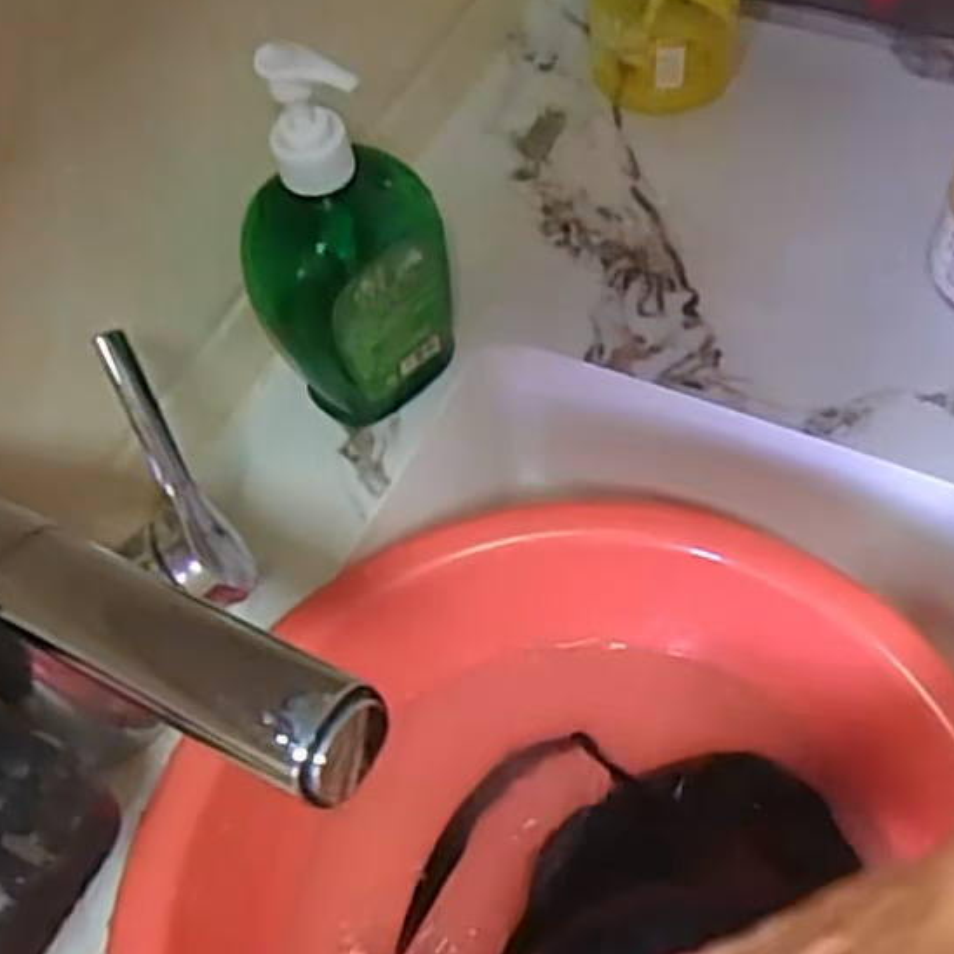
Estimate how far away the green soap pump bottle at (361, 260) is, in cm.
47.2
